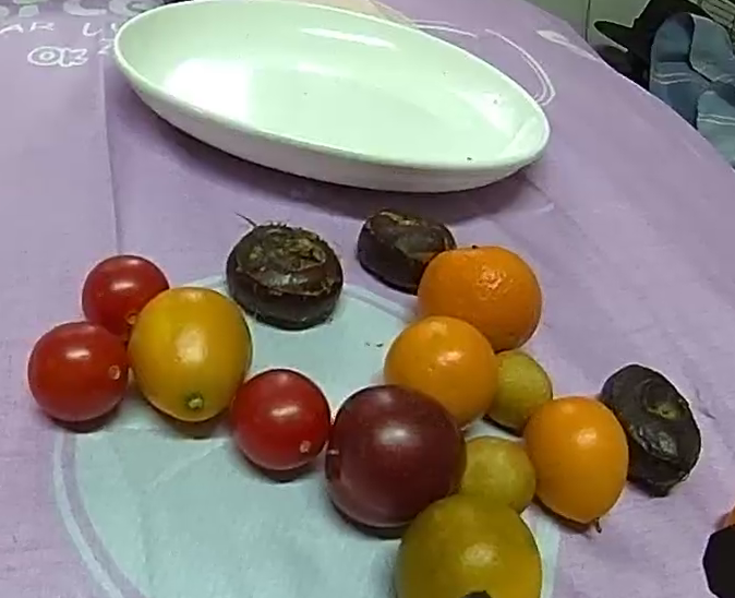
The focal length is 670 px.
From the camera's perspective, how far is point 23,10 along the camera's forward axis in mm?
441

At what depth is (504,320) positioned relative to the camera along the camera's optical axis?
9.03 inches

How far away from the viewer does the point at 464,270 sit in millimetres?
230

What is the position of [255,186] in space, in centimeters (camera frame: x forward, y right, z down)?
(30.6, -5.0, -5.2)

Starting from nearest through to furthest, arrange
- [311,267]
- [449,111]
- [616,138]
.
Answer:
[311,267]
[449,111]
[616,138]

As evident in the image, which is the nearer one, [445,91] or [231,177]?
[231,177]

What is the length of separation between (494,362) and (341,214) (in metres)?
0.120

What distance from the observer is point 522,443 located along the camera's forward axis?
0.673 feet

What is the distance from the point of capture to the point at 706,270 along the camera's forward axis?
1.188 ft

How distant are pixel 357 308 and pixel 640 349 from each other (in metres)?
0.134

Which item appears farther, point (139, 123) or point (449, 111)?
point (449, 111)

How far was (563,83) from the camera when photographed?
524mm

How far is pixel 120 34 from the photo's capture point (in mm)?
345

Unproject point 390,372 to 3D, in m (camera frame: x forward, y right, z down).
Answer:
(0.204, 0.007, 0.022)

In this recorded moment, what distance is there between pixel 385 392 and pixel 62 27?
1.255 feet

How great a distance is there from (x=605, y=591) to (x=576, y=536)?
0.069 ft

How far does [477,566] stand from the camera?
0.484 feet

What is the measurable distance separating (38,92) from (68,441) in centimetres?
24.6

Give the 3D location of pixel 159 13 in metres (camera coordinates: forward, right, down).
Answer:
(0.392, -0.120, -0.188)

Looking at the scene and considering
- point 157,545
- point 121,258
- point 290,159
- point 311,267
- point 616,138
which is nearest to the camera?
point 157,545

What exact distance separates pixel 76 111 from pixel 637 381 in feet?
0.964

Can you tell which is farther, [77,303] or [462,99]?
[462,99]

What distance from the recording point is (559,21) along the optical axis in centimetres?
72.8
